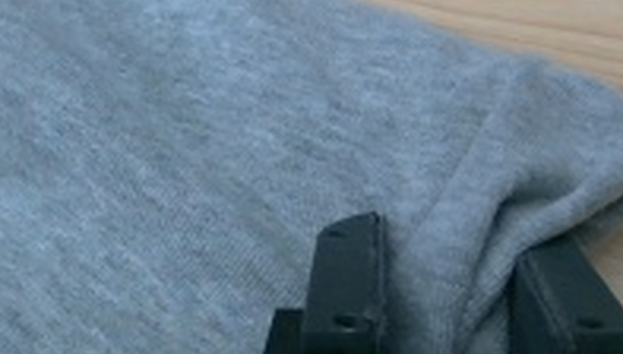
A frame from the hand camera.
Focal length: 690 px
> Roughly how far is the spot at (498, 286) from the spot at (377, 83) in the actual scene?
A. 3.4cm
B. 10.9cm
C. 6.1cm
A
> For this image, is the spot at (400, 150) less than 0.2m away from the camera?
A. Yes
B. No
A
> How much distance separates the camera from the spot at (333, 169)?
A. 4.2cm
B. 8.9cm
B
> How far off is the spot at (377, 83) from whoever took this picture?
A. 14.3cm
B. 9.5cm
B
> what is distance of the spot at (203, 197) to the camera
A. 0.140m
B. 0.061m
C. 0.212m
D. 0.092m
D
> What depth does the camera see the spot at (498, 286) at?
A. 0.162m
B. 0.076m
B
